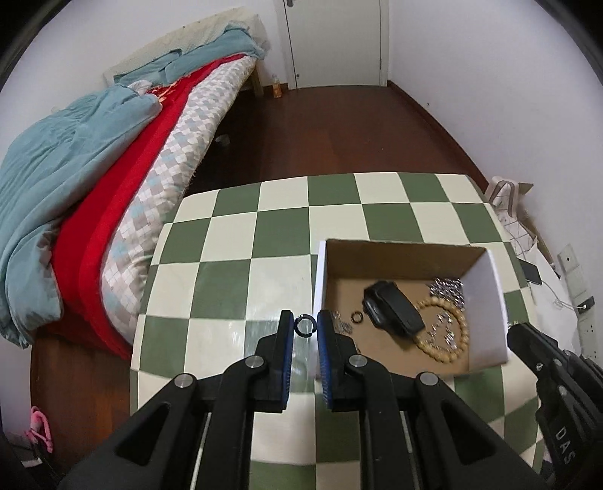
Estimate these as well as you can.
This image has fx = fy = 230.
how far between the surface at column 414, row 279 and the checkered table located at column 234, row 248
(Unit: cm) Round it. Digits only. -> 23
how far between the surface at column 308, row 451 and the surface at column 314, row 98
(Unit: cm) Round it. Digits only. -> 201
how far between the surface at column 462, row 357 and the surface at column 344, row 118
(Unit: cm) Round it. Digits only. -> 151
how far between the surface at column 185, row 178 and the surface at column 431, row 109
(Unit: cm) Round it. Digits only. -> 156
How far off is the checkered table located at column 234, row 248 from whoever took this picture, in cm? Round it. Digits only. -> 30
